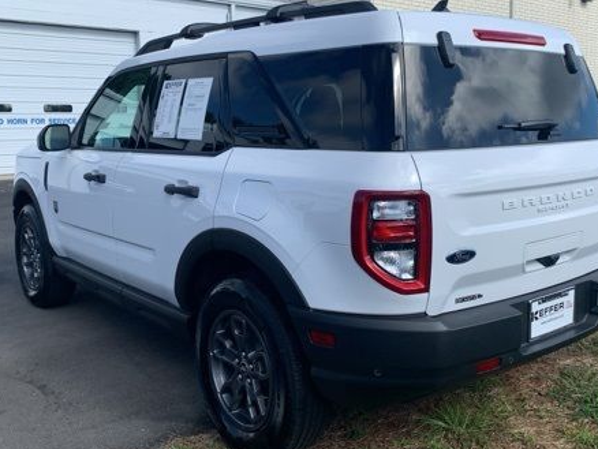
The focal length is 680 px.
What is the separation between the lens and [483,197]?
8.95 ft

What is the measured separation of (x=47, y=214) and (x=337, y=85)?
3.22m

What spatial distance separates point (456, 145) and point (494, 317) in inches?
28.2

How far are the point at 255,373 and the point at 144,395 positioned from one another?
3.83 ft

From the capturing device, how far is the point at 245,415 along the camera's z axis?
127 inches

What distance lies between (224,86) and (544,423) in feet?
7.65

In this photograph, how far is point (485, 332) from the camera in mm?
2689

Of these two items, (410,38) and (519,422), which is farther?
(519,422)

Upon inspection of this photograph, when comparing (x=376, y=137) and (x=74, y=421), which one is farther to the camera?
(x=74, y=421)

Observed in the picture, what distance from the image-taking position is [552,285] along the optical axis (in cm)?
309

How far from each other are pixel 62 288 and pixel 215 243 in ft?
9.24

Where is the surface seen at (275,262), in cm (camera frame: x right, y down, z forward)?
(-10, 16, 286)

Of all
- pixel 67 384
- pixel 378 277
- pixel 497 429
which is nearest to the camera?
pixel 378 277

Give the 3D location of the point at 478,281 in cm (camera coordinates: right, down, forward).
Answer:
(73, 23, 276)

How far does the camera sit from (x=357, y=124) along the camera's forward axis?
271 centimetres

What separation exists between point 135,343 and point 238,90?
7.49ft

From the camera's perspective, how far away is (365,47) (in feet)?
9.06

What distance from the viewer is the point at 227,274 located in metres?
3.29

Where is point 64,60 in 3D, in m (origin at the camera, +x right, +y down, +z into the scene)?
(-5.21, -3.65, 15.37)

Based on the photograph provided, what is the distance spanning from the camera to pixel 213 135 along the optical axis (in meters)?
3.43

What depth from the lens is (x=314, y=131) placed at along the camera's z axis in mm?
2876

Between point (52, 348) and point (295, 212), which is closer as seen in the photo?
point (295, 212)

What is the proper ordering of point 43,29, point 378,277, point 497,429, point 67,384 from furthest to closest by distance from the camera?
point 43,29 → point 67,384 → point 497,429 → point 378,277
